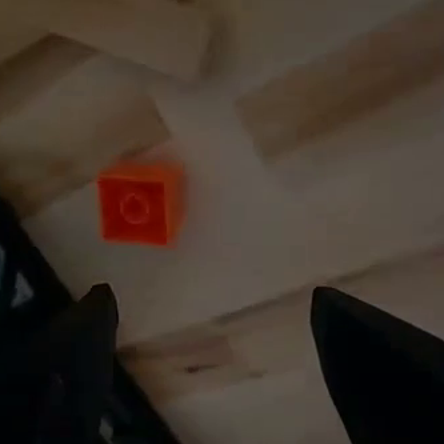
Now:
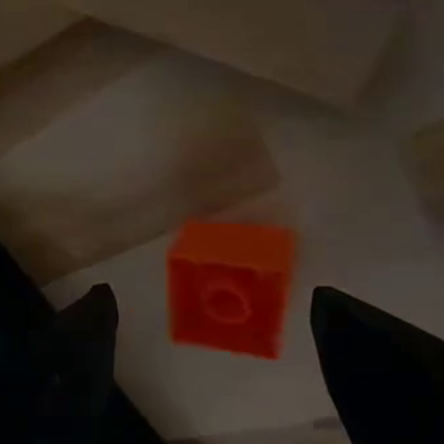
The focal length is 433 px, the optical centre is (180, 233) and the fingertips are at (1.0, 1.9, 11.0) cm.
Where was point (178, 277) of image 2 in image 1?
[105, 193]
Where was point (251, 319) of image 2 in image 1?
[151, 219]
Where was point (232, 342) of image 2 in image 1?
[140, 236]
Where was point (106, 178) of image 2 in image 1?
[61, 138]
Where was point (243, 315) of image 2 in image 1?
[146, 217]
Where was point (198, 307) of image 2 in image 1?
[118, 214]
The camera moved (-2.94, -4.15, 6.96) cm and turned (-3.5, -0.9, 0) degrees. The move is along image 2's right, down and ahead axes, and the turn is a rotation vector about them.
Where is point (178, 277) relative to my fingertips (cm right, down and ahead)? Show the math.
Same point in image 1: (105, 193)
Lens distortion: small
Without the rotation = (105, 193) rotated by (3.5, 0.9, 0) degrees = (111, 166)
Disparity in y = 166 − 277 = -111 px
Pixels from centre = 166 − 233 = -67 px
Depth = (focal length × move down − pixels from centre × move ahead) / disparity = (433 × (-4.15) − (-67) × 6.96) / (-111) = (-1796.95 − (-466.32)) / (-111) = -1330.63 / (-111) = 12.0 cm
Right of the camera = (x − centre x) × depth / focal length = (178 − 180) × 12.0 / 433 = -0.1 cm
Down from the camera = (y − centre y) × depth / focal length = (277 − 233) × 12.0 / 433 = 1.2 cm
From the fingertips = (right, down, depth) − fingertips = (-0.1, 1.2, 12.0) − (1.0, 1.9, 11.0) = (-1.1, -0.7, 1.0) cm
Would closing now pinch that exact spot? maybe
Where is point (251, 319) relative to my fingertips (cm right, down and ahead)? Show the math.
Same point in image 1: (151, 219)
Lens distortion: small
Without the rotation = (151, 219) rotated by (3.5, 0.9, 0) degrees = (158, 192)
Disparity in y = 192 − 319 = -127 px
Pixels from centre = 192 − 233 = -41 px
Depth = (focal length × move down − pixels from centre × move ahead) / disparity = (433 × (-4.15) − (-41) × 6.96) / (-127) = (-1796.95 − (-285.36)) / (-127) = -1511.59 / (-127) = 11.9 cm
Right of the camera = (x − centre x) × depth / focal length = (251 − 180) × 11.9 / 433 = 2.0 cm
Down from the camera = (y − centre y) × depth / focal length = (319 − 233) × 11.9 / 433 = 2.4 cm
From the fingertips = (right, down, depth) − fingertips = (2.0, 2.4, 11.9) − (1.0, 1.9, 11.0) = (1.0, 0.5, 0.9) cm
Would closing now pinch that exact spot? maybe
